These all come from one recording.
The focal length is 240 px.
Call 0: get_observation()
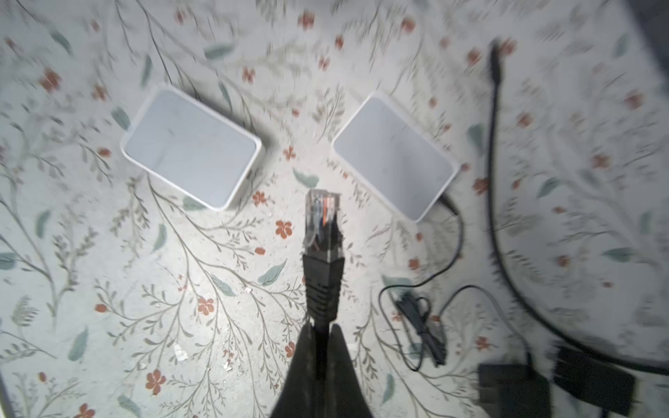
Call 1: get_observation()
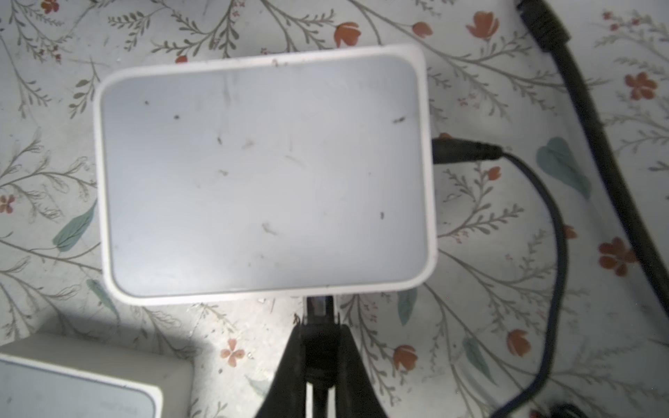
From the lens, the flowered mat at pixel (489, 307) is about 11 centimeters away.
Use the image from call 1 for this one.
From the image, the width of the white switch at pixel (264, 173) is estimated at 7 centimeters.
